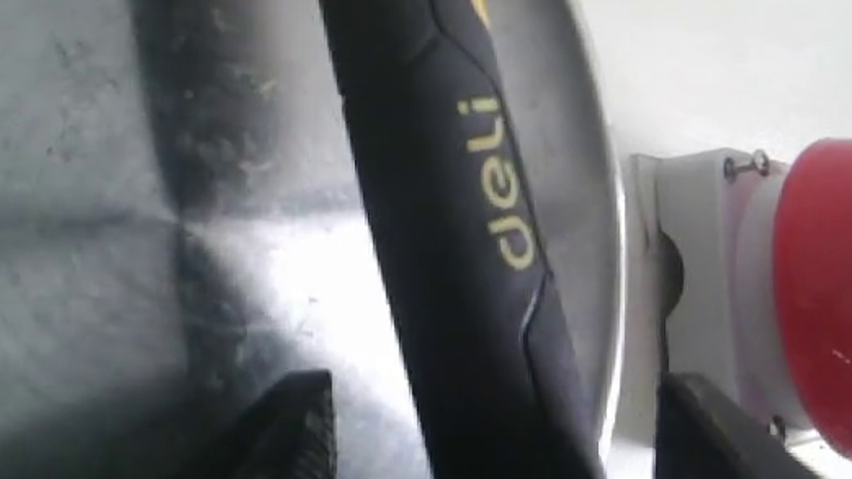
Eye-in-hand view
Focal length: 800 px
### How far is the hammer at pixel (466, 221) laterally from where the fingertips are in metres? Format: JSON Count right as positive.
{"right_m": -0.005}

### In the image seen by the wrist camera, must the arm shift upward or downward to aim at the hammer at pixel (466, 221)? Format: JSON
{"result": "up"}

